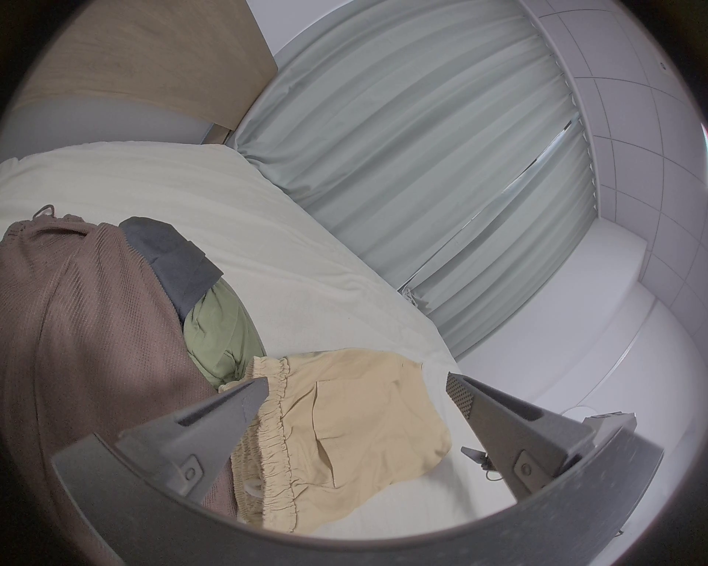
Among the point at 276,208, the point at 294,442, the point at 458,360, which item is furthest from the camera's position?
the point at 458,360

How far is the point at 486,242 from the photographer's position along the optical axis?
1.236 metres

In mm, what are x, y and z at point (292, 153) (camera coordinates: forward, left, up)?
(851, 319, 672)

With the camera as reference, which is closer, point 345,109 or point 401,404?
point 401,404

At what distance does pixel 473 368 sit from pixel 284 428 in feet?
7.617

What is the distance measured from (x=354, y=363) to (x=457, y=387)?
0.188 metres

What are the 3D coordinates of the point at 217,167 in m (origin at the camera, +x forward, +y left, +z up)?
(0.494, 0.458, 0.388)

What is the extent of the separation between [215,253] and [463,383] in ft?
1.202

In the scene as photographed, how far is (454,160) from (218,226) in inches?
49.07

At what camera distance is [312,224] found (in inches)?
36.06

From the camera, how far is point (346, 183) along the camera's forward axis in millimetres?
1002

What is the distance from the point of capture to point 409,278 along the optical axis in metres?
1.388

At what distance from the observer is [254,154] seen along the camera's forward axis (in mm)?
807

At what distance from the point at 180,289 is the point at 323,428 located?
0.211m

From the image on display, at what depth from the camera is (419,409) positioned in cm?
37.0

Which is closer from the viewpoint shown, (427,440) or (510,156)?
(427,440)

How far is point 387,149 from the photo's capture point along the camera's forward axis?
3.025 ft

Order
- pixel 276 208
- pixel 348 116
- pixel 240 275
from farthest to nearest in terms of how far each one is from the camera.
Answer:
pixel 348 116, pixel 276 208, pixel 240 275

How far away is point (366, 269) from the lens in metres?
1.132

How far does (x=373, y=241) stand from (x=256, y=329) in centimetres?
104.3

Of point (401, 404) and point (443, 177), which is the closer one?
point (401, 404)

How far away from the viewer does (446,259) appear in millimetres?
1321

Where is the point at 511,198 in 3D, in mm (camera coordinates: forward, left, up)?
(1081, -1155, 616)
